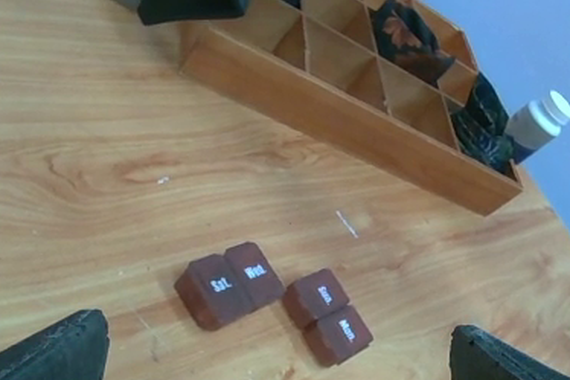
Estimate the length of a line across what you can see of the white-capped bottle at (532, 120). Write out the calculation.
Physical size ≈ 4.7 cm
Edges: (523, 107), (547, 140)
Size in pixels = √((547 − 523)² + (140 − 107)²) = 41 px
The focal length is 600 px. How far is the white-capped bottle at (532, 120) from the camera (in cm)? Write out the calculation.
Distance = focal length × physical size / size in pixels = 600 × 4.7 / 41 = 68.8 cm
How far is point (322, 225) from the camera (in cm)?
45.3
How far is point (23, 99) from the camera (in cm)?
35.4
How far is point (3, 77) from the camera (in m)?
0.354
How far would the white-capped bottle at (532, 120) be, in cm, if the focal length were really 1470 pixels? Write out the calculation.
Distance = focal length × physical size / size in pixels = 1470 × 4.7 / 41 = 168.5 cm
